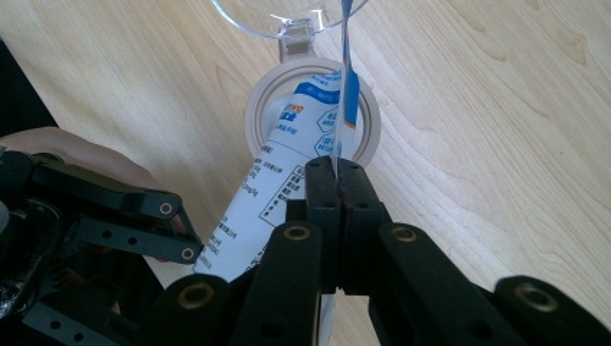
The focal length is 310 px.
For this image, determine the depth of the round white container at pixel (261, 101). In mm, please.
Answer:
180 millimetres
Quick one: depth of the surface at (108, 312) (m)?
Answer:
0.148 metres
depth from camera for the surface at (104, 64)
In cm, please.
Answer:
26.9 centimetres
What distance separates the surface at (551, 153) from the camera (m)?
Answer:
0.281 metres
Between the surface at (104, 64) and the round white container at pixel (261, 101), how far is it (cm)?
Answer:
18.2 centimetres
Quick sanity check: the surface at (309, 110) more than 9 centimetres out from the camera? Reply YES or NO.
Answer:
YES
